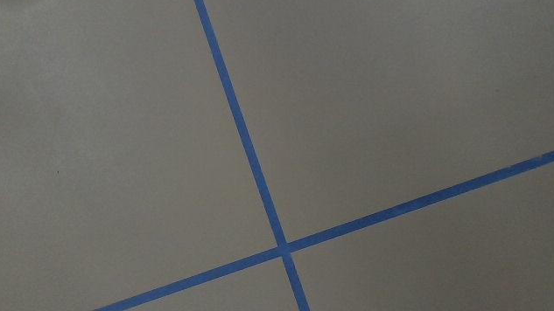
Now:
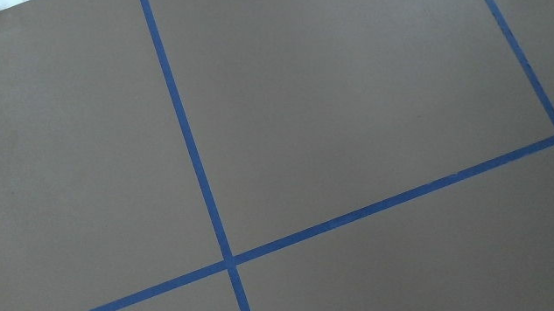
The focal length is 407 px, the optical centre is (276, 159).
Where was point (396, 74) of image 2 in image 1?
[472, 41]
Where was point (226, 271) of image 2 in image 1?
[280, 258]
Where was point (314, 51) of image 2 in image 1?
[377, 16]
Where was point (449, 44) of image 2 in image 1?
[535, 6]
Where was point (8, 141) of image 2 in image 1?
[50, 117]
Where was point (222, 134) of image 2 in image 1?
[274, 110]
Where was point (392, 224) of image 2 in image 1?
[465, 212]
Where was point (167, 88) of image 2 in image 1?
[214, 60]
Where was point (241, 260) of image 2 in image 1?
[295, 248]
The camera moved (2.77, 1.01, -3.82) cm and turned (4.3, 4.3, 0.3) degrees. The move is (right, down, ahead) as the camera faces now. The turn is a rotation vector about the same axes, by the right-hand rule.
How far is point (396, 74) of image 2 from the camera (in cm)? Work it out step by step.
Same point in image 1: (472, 41)
Lens distortion: small
Corrected for the turn = (472, 41) rotated by (-4.3, -4.3, -0.3) degrees = (432, 76)
Disparity in x = 432 - 396 = 36 px
Pixels from centre = 432 - 276 = 156 px
Depth = (focal length * move right - pixels from centre * move ahead) / disparity = (407 * 2.77 - 156 * (-3.82)) / 36 = (1127.39 - (-595.92)) / 36 = 1723.31 / 36 = 47.9 cm
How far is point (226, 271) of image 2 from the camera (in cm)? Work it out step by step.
Same point in image 1: (280, 258)
Lens distortion: small
Corrected for the turn = (280, 258) rotated by (-4.3, -4.3, -0.3) degrees = (250, 291)
Disparity in x = 250 - 226 = 24 px
Pixels from centre = 250 - 276 = -26 px
Depth = (focal length * move right - pixels from centre * move ahead) / disparity = (407 * 2.77 - (-26) * (-3.82)) / 24 = (1127.39 - 99.32) / 24 = 1028.07 / 24 = 42.8 cm
